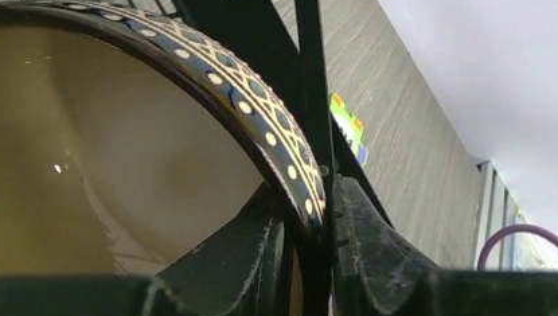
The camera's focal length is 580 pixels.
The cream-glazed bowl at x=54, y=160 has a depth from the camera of 163 mm.
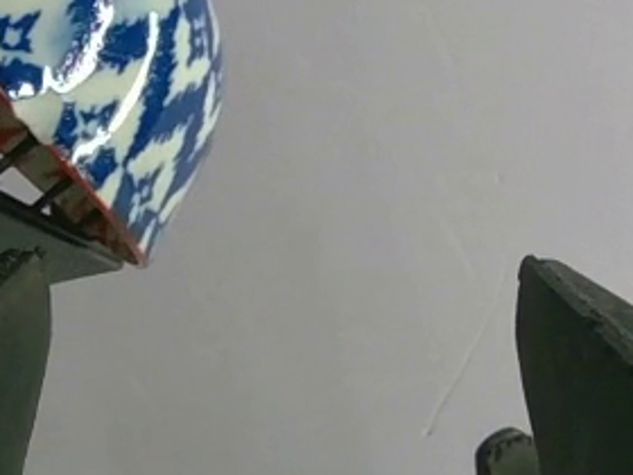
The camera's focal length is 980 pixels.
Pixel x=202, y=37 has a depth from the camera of 156 mm.
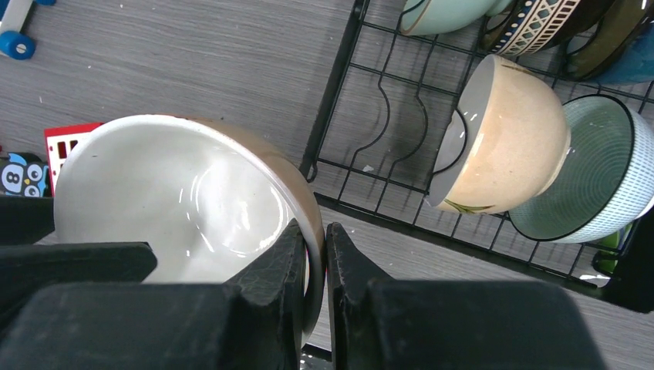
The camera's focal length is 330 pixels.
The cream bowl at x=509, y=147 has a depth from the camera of 193 mm.
